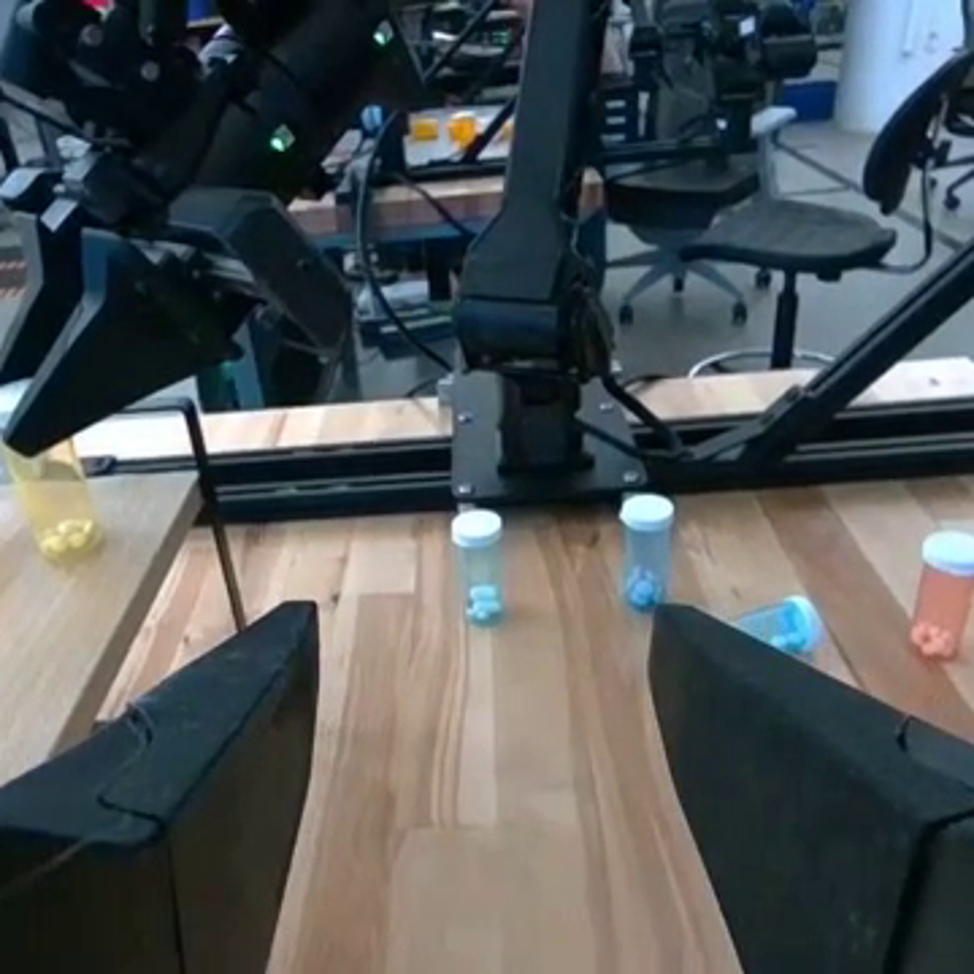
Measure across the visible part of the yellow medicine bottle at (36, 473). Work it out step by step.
Physical size ≈ 2.3 cm
Edge pixels: (13, 483), (78, 455)
Size in the image = √((78 - 13)² + (483 - 455)²) = 71 px
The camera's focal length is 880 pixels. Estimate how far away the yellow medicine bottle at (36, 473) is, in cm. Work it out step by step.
Distance = focal length · physical size / size in the image = 880 · 2.3 / 71 = 28.5 cm
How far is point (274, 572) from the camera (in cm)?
55.2
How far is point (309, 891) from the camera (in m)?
0.353
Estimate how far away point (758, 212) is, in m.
2.080
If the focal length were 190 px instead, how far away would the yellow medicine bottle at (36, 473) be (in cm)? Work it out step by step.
Distance = focal length · physical size / size in the image = 190 · 2.3 / 71 = 6.2 cm
